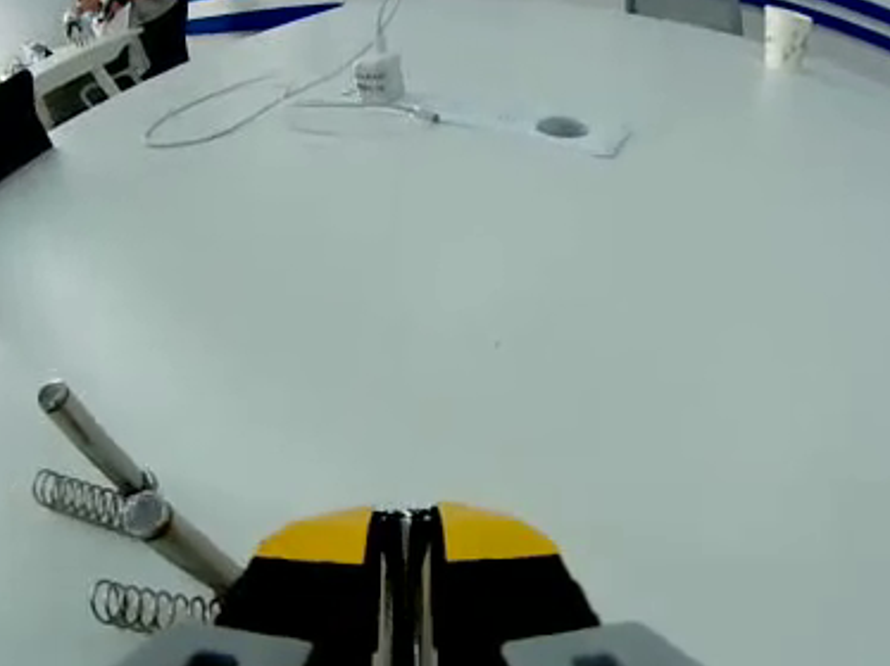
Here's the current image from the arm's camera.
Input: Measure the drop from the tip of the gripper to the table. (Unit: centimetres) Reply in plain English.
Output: The drop is 2.3 cm.
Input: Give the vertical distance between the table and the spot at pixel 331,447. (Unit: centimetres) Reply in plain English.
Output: It's 0.0 cm up.
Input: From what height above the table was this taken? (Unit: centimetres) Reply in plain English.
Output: The camera is at 14.9 cm.
